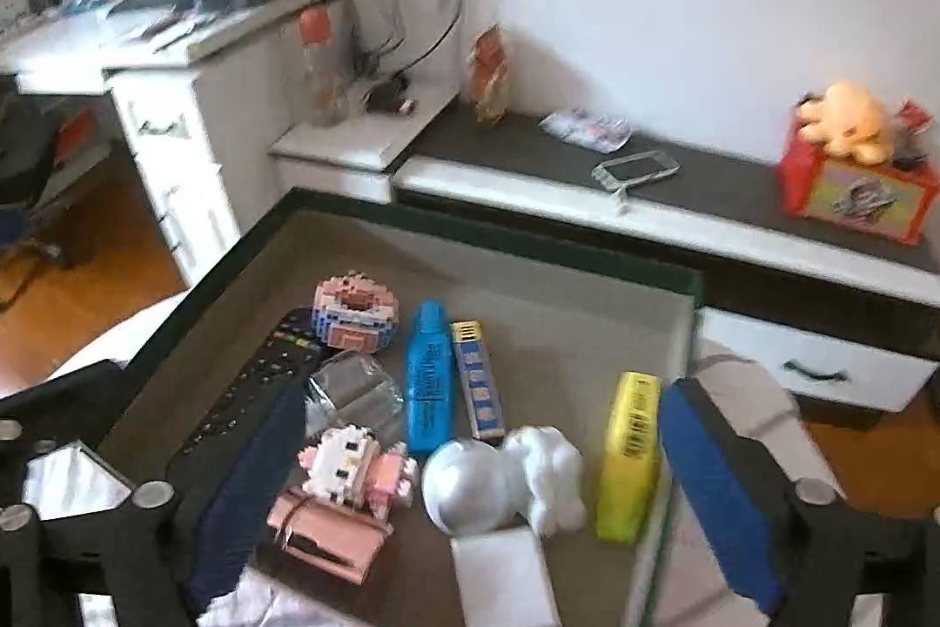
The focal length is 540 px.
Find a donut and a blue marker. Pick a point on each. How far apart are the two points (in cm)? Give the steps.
Donut: at (356, 313), depth ~ 30.0 cm
Blue marker: at (430, 376), depth ~ 28.5 cm
Gap across the image ~ 5.4 cm
Depth gap = 30.0 - 28.5 = 1.5 cm
Distance = sqrt(gap across the image**2 + depth gap**2) = sqrt(5.4**2 + 1.5**2) = 5.6 cm
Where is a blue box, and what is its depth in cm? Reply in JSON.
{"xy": [478, 380], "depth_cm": 27.5}
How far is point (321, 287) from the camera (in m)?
0.312
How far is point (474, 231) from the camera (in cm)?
33.1
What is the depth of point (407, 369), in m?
0.290
